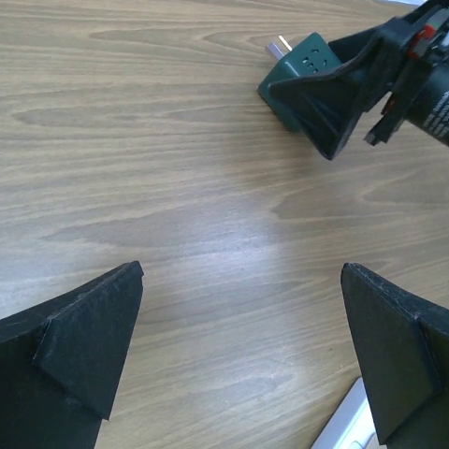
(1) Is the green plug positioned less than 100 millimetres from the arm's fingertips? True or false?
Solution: false
